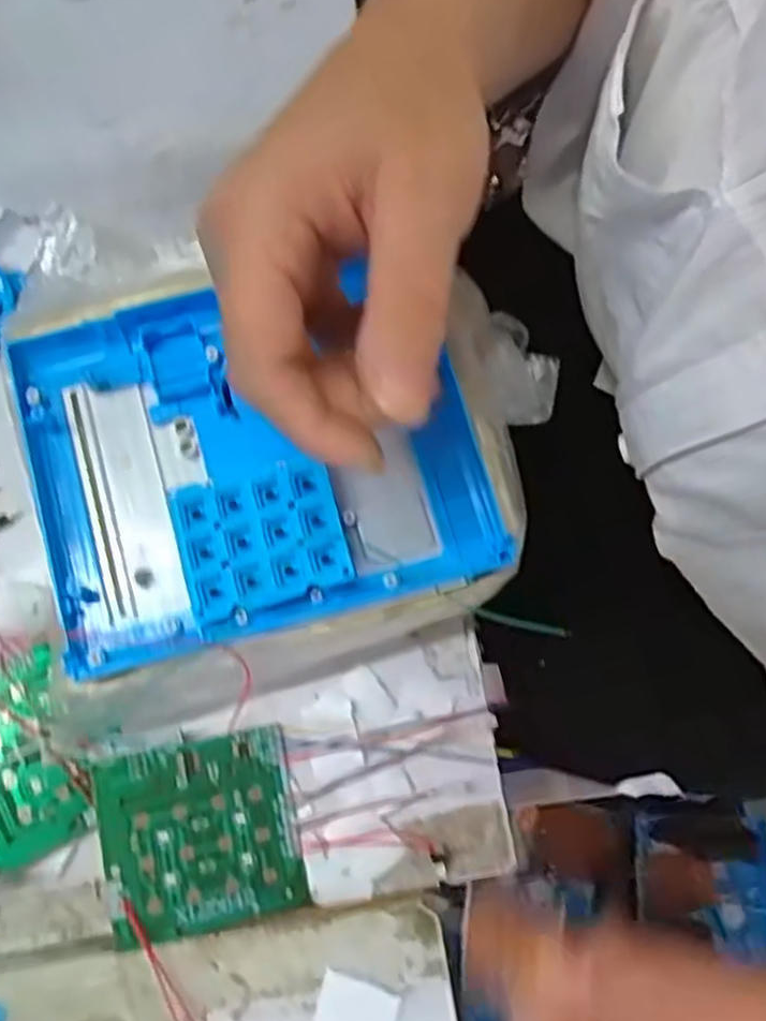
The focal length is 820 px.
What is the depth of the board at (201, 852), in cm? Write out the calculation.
Edges: (100, 851), (294, 817)
Real span ≈ 7.5 cm
Span in the image = √((294 − 100)² + (851 − 817)²) = 197 px
Depth = focal length × real span ÷ span in the image = 820 × 7.5 ÷ 197 = 31.2 cm
